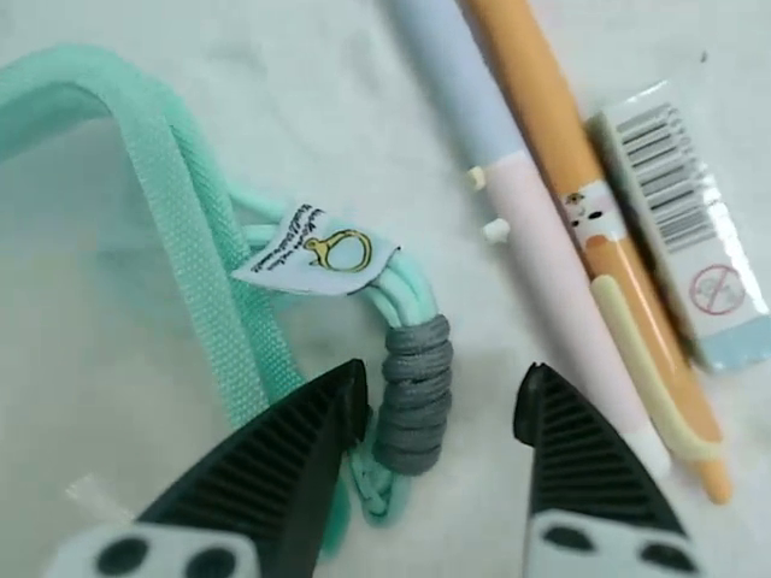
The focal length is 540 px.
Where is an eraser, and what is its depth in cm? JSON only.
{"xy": [681, 229], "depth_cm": 11.7}
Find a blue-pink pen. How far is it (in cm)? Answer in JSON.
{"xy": [483, 157], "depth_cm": 12.7}
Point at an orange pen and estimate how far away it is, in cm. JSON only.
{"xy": [566, 181], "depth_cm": 12.5}
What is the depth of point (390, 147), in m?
0.139
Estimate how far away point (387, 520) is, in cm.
14.9
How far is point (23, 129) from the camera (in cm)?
14.9
